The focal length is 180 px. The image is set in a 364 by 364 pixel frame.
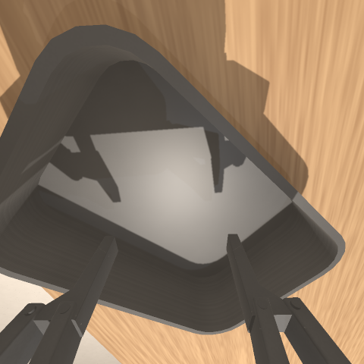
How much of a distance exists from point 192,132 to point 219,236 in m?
0.11

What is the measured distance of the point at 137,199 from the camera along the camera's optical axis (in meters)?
0.15

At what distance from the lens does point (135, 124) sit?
0.406 ft

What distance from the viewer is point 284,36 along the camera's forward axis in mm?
108

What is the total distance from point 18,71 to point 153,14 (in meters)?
0.08

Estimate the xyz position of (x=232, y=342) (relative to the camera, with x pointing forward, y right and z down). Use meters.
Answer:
(0.305, 0.085, 0.268)

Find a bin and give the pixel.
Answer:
(138, 188)

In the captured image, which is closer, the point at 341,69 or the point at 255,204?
the point at 341,69

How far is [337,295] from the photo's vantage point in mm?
260

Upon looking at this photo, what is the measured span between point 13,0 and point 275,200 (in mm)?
211

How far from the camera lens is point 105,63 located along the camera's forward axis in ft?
0.32

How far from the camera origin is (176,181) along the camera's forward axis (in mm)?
147

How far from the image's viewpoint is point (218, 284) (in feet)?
0.65

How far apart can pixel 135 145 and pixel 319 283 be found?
29.2cm

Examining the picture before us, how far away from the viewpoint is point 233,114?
128 mm

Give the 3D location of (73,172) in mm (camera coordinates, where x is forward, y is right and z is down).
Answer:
(137, -79, -7)

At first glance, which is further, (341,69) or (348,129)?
(348,129)
